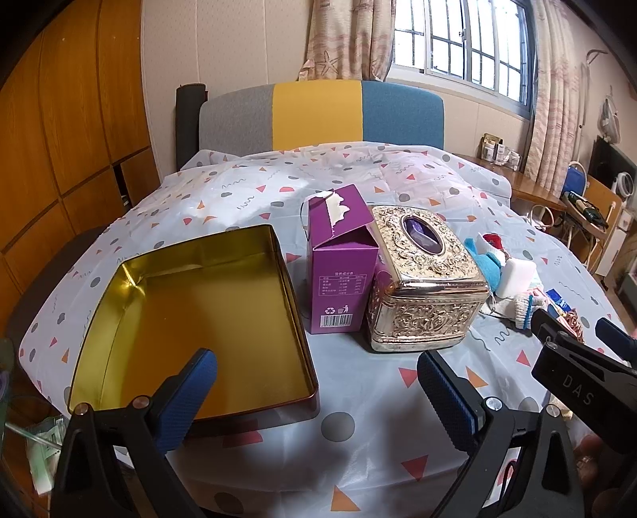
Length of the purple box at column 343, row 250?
16.3 centimetres
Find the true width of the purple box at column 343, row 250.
6.1 centimetres
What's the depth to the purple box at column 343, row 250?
20.7 centimetres
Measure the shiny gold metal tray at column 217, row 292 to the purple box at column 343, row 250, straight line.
21.0 centimetres
